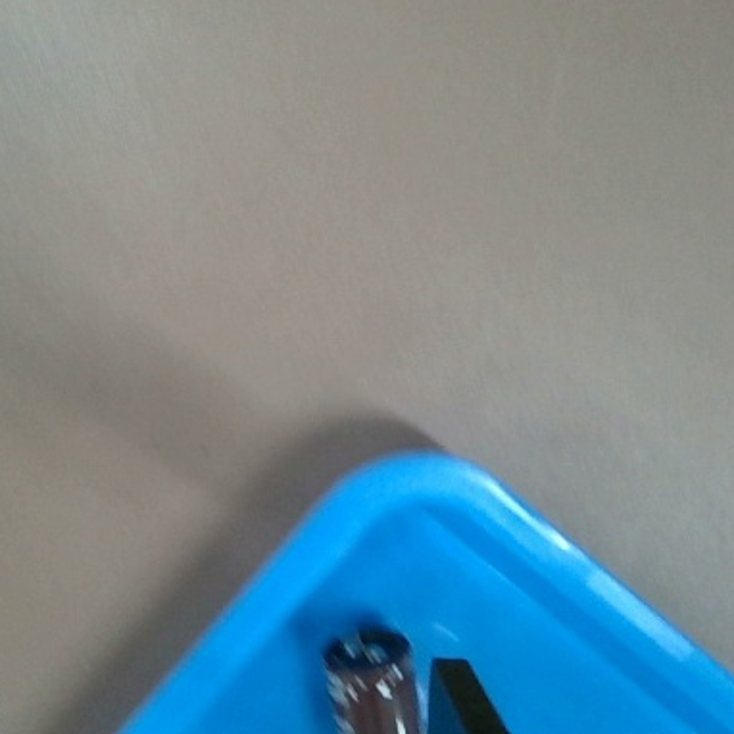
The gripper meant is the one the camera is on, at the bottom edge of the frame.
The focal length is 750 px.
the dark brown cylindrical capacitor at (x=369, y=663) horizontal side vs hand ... Right
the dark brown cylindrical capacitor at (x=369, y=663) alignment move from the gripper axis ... Right: 4.6 cm / down: 2.4 cm
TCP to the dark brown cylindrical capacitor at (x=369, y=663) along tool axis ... 7.3 cm
